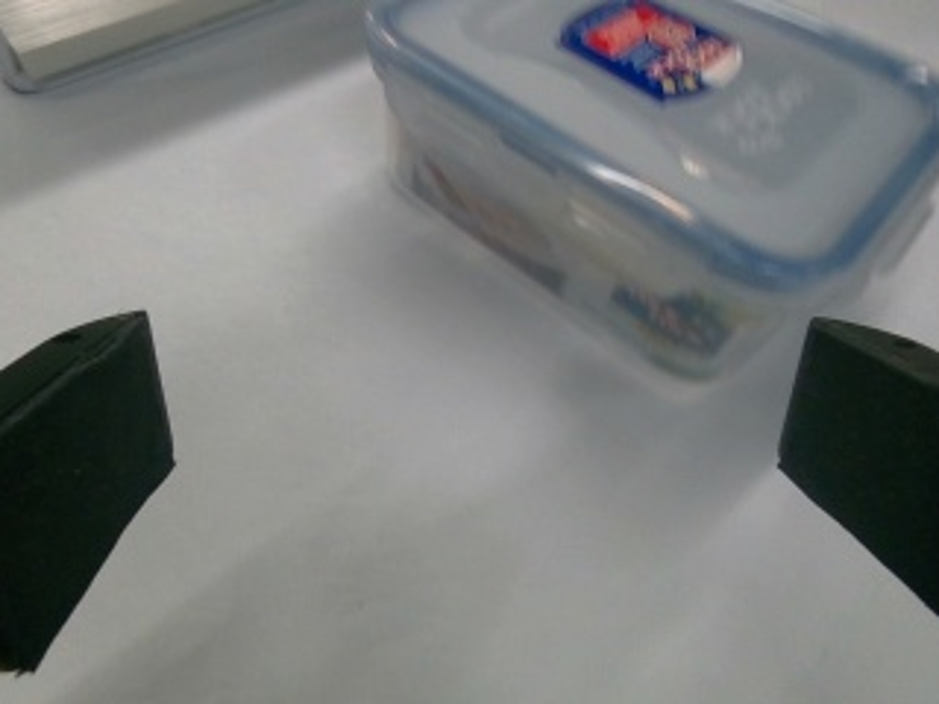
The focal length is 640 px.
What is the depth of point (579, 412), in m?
0.152
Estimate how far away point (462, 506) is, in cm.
13.7
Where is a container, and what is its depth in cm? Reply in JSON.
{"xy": [667, 183], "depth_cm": 12.9}
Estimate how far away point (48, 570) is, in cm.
6.8
